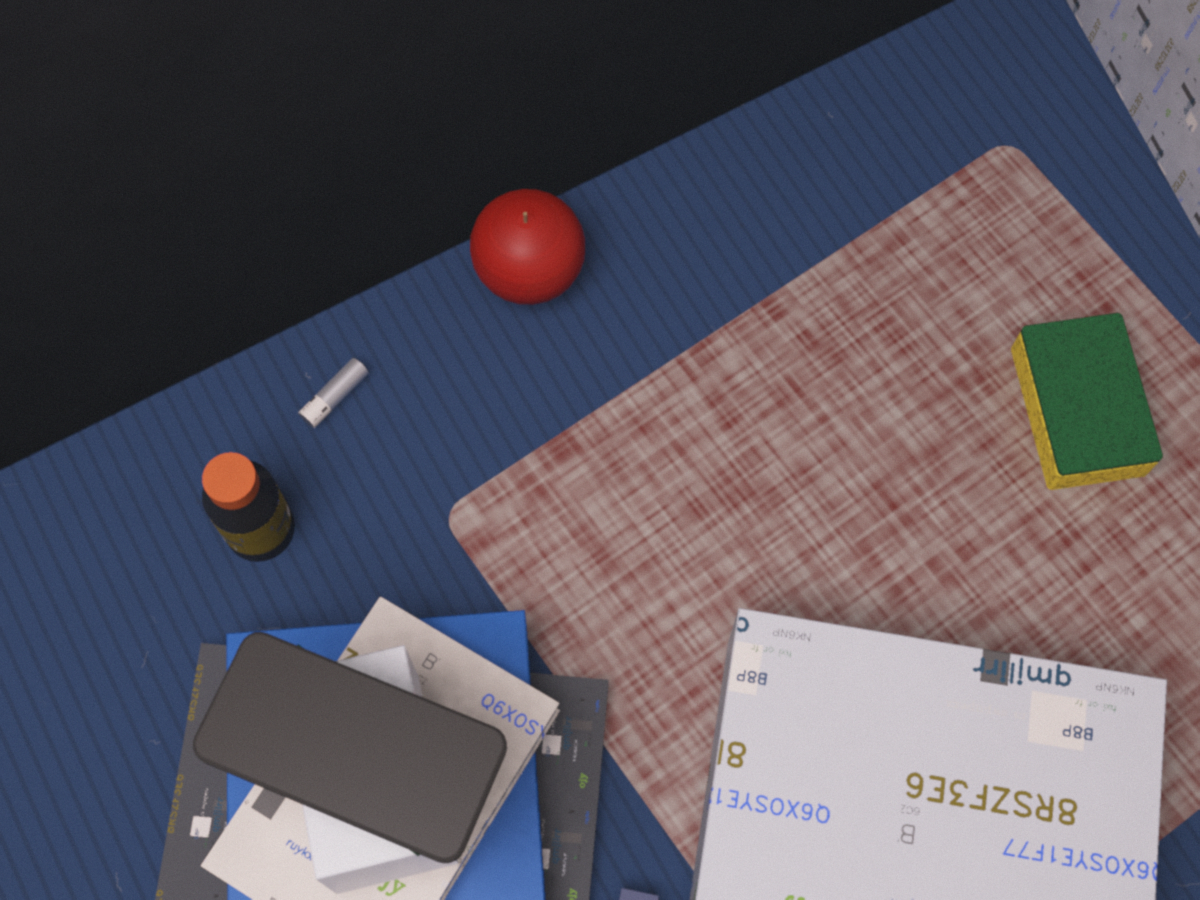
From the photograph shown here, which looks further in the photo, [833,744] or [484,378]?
[484,378]

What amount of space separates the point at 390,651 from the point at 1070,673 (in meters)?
0.374

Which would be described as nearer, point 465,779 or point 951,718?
point 465,779

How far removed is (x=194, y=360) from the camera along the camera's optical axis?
4.680 ft

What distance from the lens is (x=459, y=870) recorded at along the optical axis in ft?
3.016

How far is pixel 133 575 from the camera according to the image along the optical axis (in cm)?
102.4

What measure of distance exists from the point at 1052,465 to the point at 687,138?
0.331 meters

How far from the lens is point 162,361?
140.0cm

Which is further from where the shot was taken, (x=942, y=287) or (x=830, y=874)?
(x=942, y=287)

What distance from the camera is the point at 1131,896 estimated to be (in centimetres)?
87.8

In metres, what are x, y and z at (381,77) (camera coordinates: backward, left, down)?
(-1.210, 0.159, -0.271)

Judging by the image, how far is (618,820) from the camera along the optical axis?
3.192ft

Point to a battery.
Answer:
(333,392)

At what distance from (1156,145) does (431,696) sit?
0.612 m

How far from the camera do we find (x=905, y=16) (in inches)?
61.55

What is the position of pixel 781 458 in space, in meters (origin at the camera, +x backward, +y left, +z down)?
(-1.052, -0.115, 0.005)

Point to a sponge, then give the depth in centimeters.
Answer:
(1085, 401), 103.1 centimeters

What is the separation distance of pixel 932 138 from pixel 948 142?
1.1 centimetres

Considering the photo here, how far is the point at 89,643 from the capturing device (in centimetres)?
100.9
